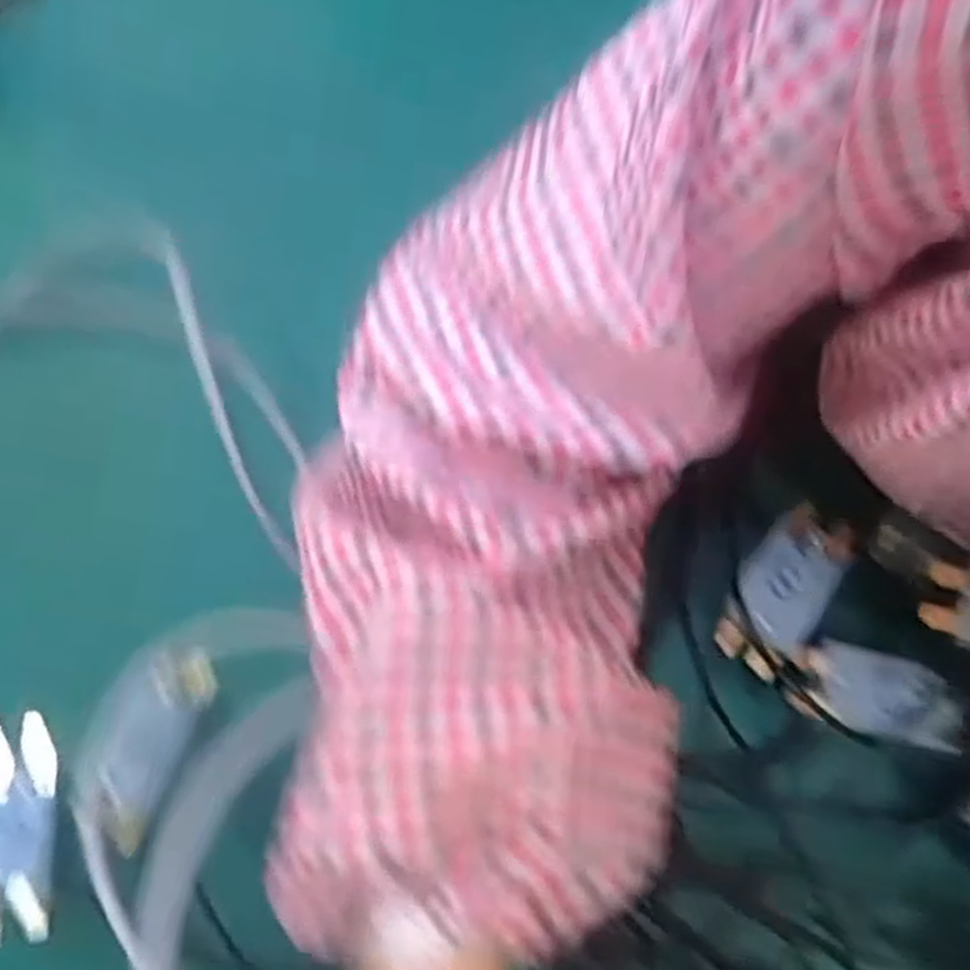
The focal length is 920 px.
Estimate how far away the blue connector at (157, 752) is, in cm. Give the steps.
Opposite edges: (204, 649), (109, 839)
Real span: about 7.8 cm
Apparent span = sqrt((204 - 109)^2 + (839 - 649)^2) = 212 px
Distance from the camera = focal length * real span / apparent span = 920 * 7.8 / 212 = 33.8 cm
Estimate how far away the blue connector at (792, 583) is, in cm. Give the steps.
Opposite edges: (813, 507), (729, 658)
Real span: about 6.3 cm
Apparent span = sqrt((813 - 729)^2 + (658 - 507)^2) = 173 px
Distance from the camera = focal length * real span / apparent span = 920 * 6.3 / 173 = 33.5 cm
